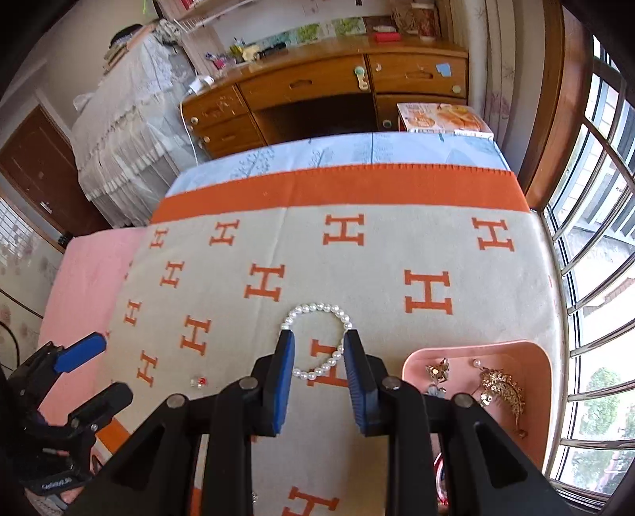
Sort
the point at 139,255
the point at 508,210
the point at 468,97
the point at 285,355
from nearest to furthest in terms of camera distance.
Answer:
the point at 285,355
the point at 508,210
the point at 139,255
the point at 468,97

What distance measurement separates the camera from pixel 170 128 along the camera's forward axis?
0.88 m

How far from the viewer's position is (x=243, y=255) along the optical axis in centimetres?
29.7

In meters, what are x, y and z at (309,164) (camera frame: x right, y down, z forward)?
(-0.014, -0.169, 0.350)

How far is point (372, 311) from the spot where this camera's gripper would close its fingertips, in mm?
105

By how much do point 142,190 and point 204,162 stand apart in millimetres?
520

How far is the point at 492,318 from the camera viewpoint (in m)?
0.18

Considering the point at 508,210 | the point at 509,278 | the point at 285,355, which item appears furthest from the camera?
the point at 508,210

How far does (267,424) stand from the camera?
2.54 inches

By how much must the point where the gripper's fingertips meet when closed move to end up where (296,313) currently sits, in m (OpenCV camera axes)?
(-0.023, 0.003, 0.111)

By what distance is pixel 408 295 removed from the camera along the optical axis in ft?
0.71

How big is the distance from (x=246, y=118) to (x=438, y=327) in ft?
3.40

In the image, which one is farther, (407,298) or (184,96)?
(184,96)

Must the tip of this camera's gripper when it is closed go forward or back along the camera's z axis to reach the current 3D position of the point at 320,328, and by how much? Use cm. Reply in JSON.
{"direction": "forward", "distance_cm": 9.8}

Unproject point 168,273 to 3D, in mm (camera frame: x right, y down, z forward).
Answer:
(-233, 0, 328)

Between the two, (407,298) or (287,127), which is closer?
(407,298)

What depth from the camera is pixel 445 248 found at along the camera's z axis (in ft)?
0.75

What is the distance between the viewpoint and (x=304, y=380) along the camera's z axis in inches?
8.18

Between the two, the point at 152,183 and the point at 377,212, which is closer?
the point at 377,212

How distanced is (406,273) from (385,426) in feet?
0.60

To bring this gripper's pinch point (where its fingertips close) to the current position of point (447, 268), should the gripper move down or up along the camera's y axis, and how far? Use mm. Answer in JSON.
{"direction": "up", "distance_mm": 42}

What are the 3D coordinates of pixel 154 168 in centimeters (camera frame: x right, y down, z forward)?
(-91.5, -58.7, 103.3)

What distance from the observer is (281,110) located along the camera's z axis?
0.86 meters

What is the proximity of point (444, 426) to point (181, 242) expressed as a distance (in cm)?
40.8

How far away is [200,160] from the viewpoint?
3.534 ft

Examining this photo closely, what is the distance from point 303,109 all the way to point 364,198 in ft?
2.71

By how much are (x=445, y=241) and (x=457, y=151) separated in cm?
17.5
